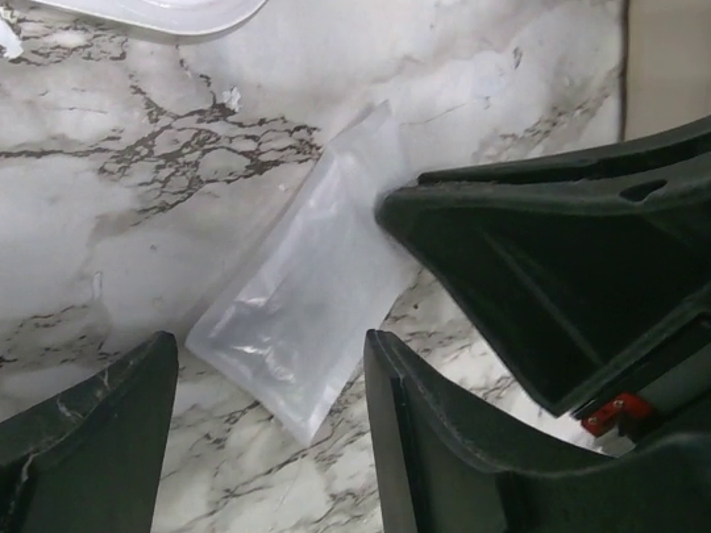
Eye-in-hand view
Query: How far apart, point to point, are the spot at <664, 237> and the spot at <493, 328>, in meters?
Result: 0.054 m.
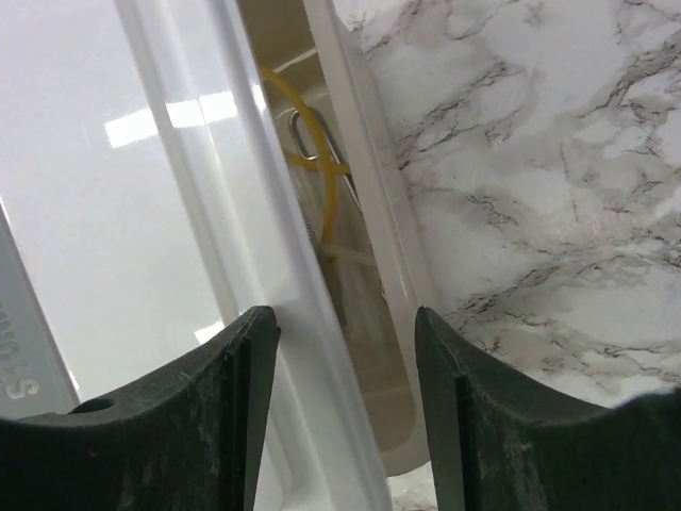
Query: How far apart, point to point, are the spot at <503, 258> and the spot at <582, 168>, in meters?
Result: 0.079 m.
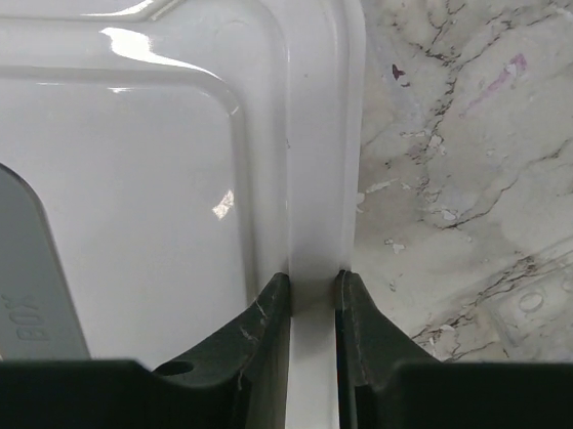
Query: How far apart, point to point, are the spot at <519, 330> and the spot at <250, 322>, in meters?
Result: 0.144 m.
